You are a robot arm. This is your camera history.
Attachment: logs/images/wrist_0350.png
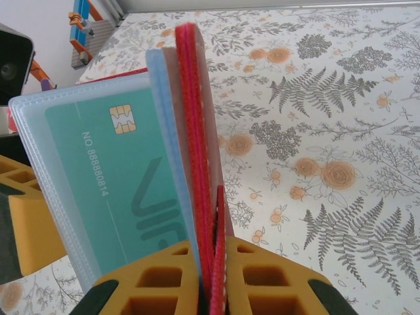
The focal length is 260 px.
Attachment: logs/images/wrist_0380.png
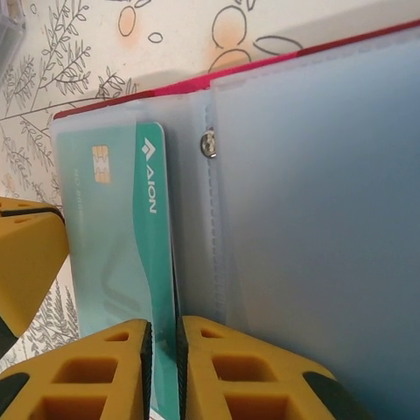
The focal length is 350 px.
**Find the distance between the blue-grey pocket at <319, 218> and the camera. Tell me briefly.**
Close to 6.6cm.

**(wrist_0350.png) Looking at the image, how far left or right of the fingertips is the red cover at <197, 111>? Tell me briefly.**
Roughly 0.4cm left.

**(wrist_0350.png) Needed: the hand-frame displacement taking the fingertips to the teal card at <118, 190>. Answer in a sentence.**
The teal card at <118, 190> is 4.0cm left, 1.0cm up and 2.4cm forward.

